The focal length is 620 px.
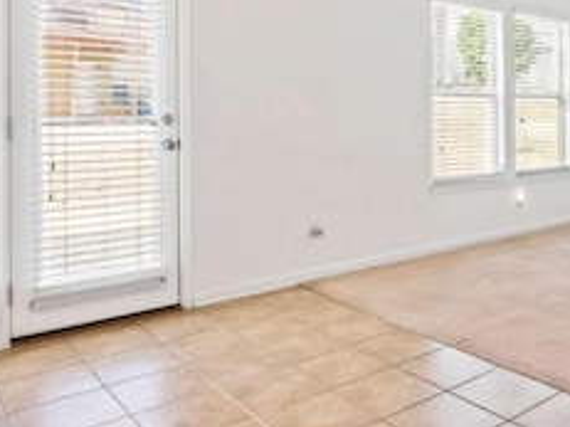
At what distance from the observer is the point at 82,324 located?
3.99 meters

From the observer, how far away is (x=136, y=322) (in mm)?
4023

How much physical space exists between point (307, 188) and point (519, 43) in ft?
8.56

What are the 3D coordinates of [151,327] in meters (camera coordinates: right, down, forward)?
(-0.65, 0.57, 3.92)

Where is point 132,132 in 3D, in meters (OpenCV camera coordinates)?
(-0.82, -0.50, 3.89)

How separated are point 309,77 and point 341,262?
1.34 meters

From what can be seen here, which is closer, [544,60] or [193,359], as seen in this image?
[193,359]

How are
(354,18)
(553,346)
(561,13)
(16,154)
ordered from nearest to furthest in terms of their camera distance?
1. (553,346)
2. (16,154)
3. (354,18)
4. (561,13)

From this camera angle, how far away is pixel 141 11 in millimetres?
3794

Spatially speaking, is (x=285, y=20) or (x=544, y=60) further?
(x=544, y=60)

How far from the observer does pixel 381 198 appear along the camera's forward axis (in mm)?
4768

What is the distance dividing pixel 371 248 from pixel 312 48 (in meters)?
1.55

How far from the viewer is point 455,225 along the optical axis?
5.19 meters

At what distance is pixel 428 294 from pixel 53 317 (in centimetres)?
205

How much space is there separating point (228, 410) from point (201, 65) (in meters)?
2.02

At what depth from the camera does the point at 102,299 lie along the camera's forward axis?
156 inches

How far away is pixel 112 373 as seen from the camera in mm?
3328

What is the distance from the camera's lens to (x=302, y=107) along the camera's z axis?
14.2 feet

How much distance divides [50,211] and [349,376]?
182cm

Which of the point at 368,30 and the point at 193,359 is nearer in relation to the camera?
the point at 193,359

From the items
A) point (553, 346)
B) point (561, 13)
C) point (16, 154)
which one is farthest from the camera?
point (561, 13)

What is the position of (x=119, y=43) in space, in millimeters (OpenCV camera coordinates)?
(-889, -989, 3770)

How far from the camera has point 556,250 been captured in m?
4.91
